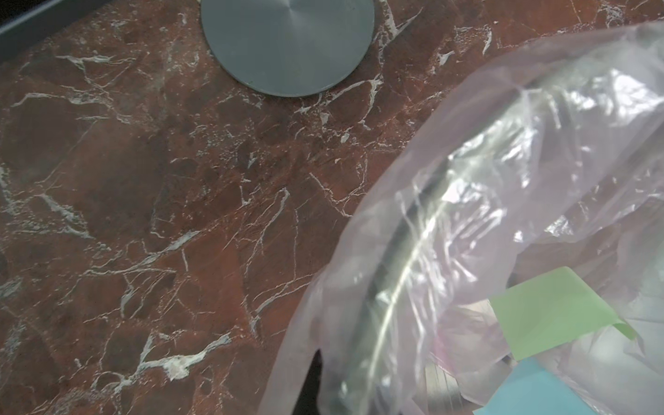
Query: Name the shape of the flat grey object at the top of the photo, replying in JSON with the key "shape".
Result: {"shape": "round"}
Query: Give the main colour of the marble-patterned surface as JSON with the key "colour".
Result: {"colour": "reddish brown"}
Query: camera to the blue note at <530, 413> distance pls
(Unit: cm) Roughly is fine. Format: JSON
Result: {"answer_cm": 23}
Query: Between the blue note at <530, 413> and the point at <90, 82>, what's the distance? (Unit: cm) Roughly is fine. Format: JSON
Result: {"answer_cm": 50}
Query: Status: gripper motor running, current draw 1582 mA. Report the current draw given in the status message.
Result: The current draw is 1582 mA.
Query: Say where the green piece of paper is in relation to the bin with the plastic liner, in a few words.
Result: Inside the lined bin
